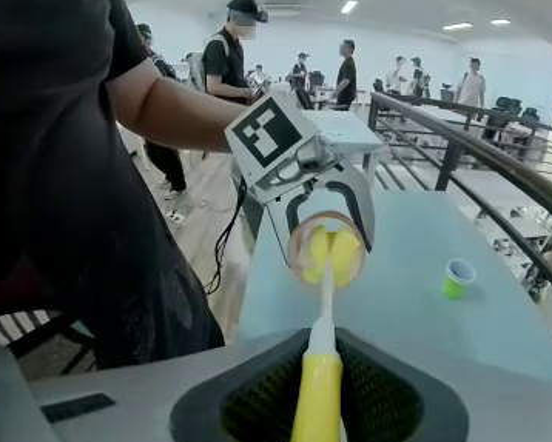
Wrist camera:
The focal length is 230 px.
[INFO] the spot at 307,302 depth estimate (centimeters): 54.1
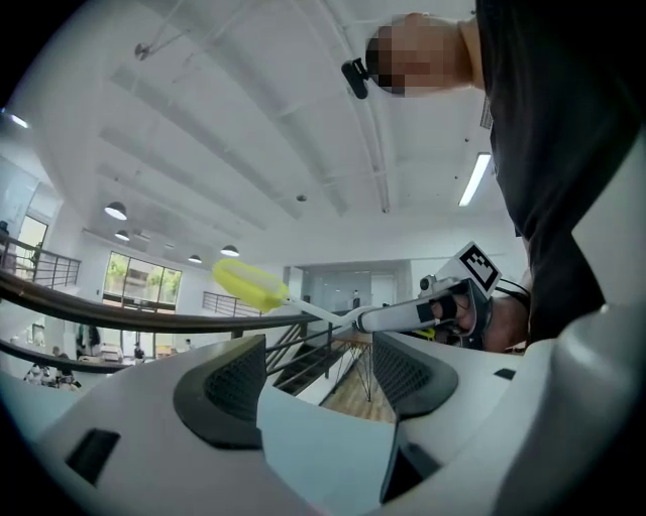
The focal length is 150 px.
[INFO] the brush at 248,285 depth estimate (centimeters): 14.9
